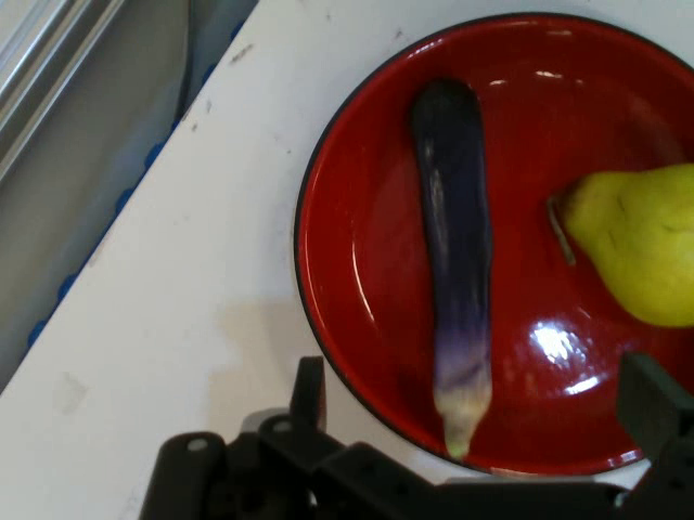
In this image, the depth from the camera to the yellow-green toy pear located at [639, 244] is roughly 30.8cm.
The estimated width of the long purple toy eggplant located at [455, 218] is 3.1cm.
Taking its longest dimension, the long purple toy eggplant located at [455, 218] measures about 19.2cm.
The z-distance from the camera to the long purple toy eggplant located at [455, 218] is 34.7cm.
